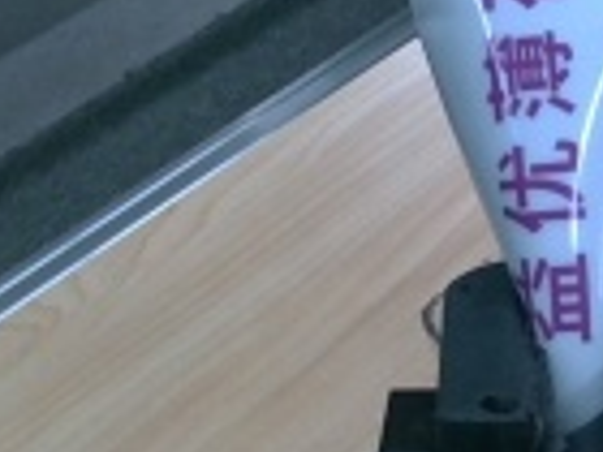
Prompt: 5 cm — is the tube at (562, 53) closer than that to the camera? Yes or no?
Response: no

